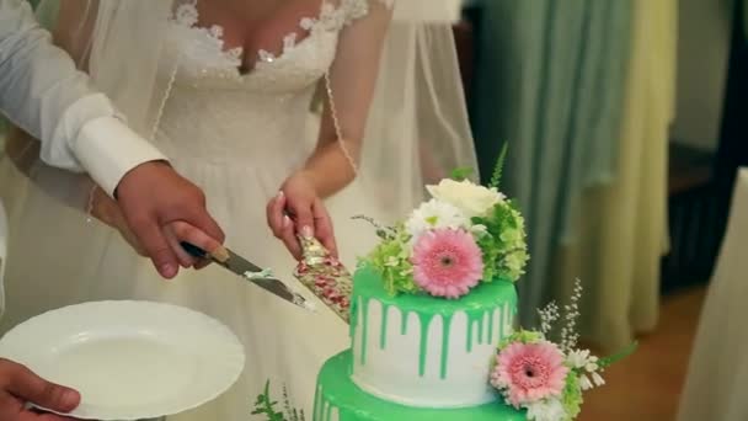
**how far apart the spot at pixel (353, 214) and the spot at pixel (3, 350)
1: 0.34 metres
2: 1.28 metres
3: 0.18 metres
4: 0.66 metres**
4

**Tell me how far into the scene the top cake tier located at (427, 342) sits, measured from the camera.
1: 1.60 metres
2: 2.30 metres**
1

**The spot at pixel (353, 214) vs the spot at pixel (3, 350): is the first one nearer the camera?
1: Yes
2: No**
2

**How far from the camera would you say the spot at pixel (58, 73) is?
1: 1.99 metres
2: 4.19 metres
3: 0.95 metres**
1

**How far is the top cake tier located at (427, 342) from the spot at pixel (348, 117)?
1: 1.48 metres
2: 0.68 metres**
2

